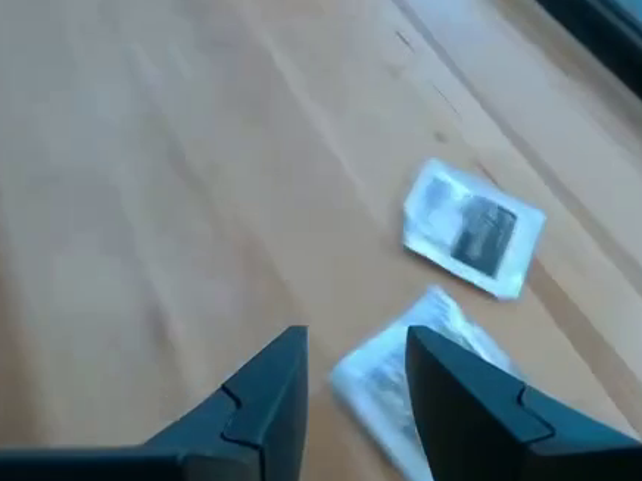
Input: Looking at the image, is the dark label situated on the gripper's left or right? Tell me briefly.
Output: Pretty sure it's right.
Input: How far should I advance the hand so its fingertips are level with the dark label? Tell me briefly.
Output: Estimated 9.6 centimetres.
